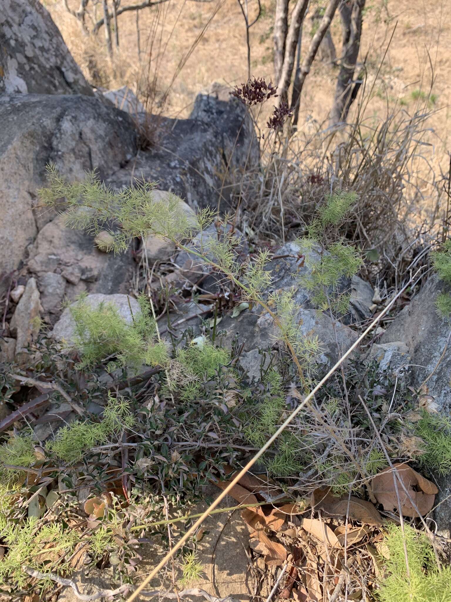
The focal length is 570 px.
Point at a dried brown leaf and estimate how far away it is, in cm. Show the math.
Location: (346, 507)
Edge pixels: (312, 496), (381, 518)
Size in pixels = √((381 - 312)² + (518 - 496)²) = 72 px
True size ≈ 10.6 cm
Distance = focal length × true size / size in pixels = 570 × 10.6 / 72 = 83.9 cm
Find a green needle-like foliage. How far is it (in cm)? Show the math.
Location: (119, 209)
Edge pixels: (38, 192), (204, 227)
Size in pixels = √((204 - 38)² + (227 - 192)²) = 170 px
True size ≈ 24.2 cm
Distance = focal length × true size / size in pixels = 570 × 24.2 / 170 = 81.1 cm
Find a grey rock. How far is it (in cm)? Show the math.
Location: (198, 155)
Edge pixels: (114, 187), (253, 128)
Size in pixels = √((253 - 114)² + (187 - 128)²) = 151 px
True size ≈ 39.8 cm
Distance = focal length × true size / size in pixels = 570 × 39.8 / 151 = 150.2 cm
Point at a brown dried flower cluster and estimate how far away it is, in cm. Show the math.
Location: (254, 91)
Edge pixels: (231, 94), (275, 88)
Size in pixels = √((275 - 231)² + (94 - 88)²) = 44 px
True size ≈ 7.8 cm
Distance = focal length × true size / size in pixels = 570 × 7.8 / 44 = 101.0 cm
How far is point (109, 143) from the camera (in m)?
1.33
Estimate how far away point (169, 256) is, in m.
1.24
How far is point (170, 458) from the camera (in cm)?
79.3
